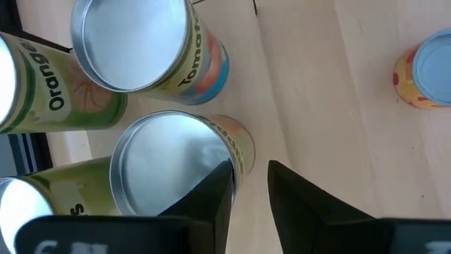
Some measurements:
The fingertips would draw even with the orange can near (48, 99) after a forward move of 5 cm.
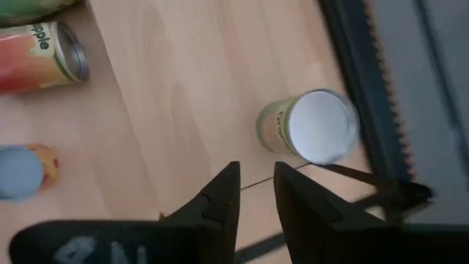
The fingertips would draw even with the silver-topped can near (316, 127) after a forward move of 11 cm.
